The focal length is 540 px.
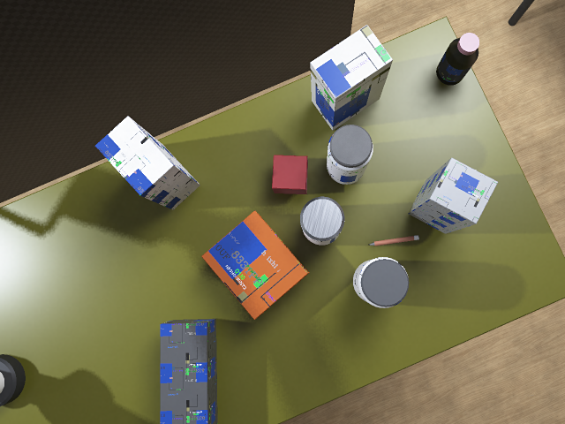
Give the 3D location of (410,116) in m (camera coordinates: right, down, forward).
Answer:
(0.220, -0.165, 0.930)

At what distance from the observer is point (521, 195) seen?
2.959 ft

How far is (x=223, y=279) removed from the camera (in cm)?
84.8

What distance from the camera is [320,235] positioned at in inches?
31.31

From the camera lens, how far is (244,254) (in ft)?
2.789

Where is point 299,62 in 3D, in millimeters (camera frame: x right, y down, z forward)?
(57, -490, 1783)

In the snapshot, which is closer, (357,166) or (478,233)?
(357,166)

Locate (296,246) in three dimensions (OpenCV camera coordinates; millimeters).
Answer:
(23, 57, 918)

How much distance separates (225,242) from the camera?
0.854m

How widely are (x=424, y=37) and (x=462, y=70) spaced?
0.396 ft

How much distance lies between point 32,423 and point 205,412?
0.315 metres

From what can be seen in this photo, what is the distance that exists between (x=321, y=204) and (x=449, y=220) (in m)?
0.189

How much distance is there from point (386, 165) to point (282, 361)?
1.220ft

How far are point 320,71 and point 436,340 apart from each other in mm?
470

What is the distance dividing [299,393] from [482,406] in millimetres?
1089

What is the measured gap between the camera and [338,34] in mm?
1697

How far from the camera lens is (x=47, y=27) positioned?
3.594 feet

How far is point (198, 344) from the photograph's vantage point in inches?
32.82

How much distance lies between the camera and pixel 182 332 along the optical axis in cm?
83.7
